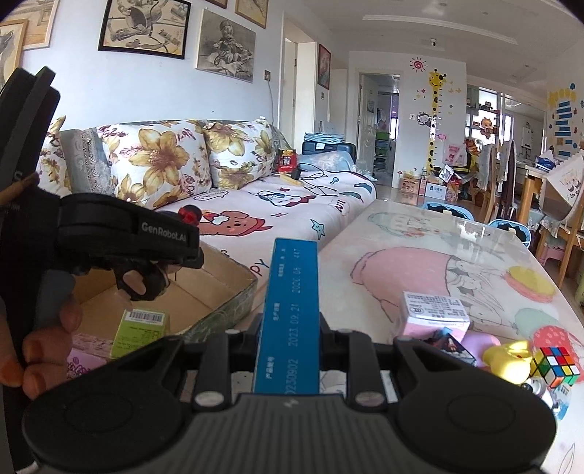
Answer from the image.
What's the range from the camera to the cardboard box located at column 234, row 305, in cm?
It's roughly 26.8 cm from the lens.
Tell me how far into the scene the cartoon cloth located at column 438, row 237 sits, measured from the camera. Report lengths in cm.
About 59.4 cm from the camera.
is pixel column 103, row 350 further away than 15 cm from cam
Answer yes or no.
Yes.
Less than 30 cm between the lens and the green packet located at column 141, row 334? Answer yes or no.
Yes.
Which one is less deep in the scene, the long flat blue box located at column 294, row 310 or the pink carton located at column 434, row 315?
The long flat blue box is nearer.
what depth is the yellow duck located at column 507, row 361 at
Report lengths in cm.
It's about 15.9 cm away.
